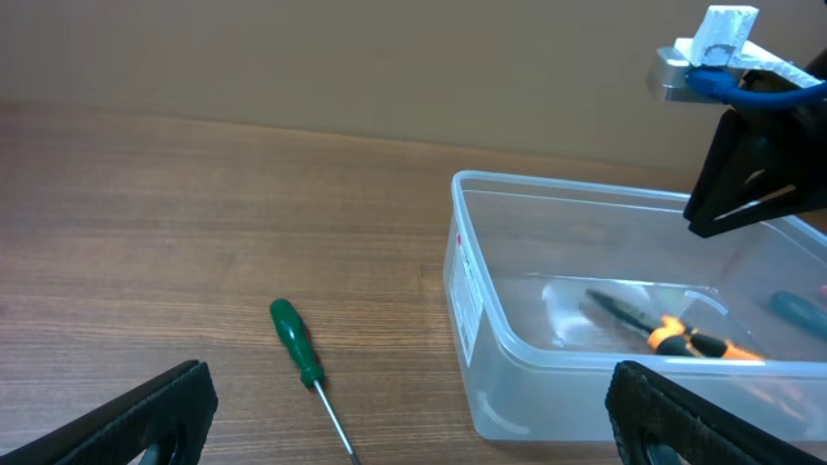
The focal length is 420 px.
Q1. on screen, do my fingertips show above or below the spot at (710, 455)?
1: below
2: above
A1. 2: above

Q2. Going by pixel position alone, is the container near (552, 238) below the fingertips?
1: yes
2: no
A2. 2: no

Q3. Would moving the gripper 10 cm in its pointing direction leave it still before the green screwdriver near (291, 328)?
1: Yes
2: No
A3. 1: Yes

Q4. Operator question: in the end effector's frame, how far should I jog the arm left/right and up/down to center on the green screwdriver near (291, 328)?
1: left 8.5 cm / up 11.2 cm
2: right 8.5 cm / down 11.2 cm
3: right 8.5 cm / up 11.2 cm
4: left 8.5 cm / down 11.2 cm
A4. 4: left 8.5 cm / down 11.2 cm

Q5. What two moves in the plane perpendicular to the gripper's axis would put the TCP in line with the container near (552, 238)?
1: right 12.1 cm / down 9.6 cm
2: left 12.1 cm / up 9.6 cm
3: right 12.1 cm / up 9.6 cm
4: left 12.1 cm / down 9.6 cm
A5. 1: right 12.1 cm / down 9.6 cm

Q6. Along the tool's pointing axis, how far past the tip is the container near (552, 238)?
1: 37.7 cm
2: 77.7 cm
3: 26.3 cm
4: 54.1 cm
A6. 3: 26.3 cm

